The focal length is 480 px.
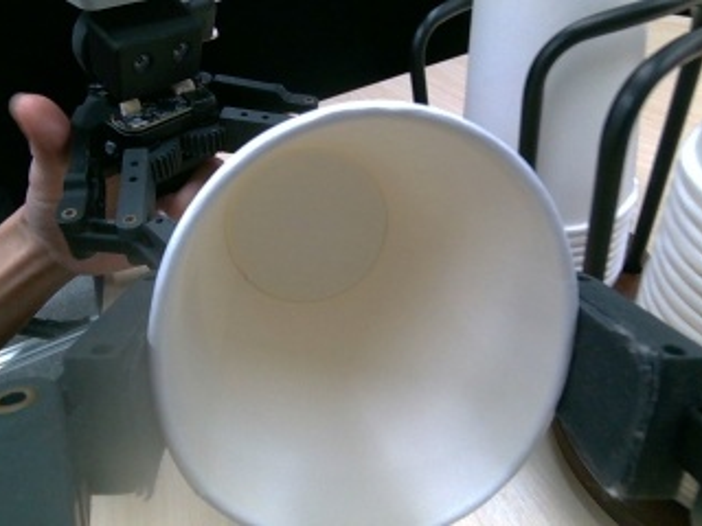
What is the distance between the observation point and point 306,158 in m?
0.116

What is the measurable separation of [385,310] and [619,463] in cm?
6.2

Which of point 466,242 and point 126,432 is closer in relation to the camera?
point 126,432

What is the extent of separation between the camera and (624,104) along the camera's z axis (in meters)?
0.121

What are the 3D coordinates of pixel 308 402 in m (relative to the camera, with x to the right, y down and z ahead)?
(-0.009, 0.029, 0.100)

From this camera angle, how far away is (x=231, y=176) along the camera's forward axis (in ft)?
0.211

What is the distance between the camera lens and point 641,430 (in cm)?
7.1

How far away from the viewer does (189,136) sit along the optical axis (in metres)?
0.208

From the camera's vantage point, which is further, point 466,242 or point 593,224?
point 593,224

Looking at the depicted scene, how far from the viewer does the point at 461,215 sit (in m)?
0.095

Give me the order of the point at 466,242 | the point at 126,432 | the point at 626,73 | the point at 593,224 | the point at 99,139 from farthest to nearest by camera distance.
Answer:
1. the point at 99,139
2. the point at 626,73
3. the point at 593,224
4. the point at 466,242
5. the point at 126,432

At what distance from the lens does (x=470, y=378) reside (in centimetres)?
9.6

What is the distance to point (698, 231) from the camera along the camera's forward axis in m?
0.111

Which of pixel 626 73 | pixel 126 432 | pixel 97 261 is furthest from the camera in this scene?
pixel 97 261

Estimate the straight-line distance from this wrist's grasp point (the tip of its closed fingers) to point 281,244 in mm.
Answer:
30

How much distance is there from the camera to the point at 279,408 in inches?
3.74

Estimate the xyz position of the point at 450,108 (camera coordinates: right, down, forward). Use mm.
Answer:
(86, -135, 423)

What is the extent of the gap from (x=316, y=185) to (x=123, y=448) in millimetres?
76

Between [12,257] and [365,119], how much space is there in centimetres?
26.4

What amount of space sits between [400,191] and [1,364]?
1.416 meters

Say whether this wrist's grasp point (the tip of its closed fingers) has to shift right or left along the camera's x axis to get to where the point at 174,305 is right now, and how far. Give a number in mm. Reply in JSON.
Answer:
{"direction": "left", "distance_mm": 28}

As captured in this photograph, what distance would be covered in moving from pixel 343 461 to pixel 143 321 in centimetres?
4.7

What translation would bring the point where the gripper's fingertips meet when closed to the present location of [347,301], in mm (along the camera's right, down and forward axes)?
(-2, 3, 23)

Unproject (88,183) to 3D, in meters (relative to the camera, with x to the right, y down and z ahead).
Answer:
(-0.104, -0.032, 0.181)

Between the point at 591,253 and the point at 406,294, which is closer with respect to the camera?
the point at 406,294

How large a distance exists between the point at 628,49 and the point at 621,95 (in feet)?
0.180

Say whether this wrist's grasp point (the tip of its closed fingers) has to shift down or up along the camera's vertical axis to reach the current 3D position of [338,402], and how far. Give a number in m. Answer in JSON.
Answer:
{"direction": "down", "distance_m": 0.022}
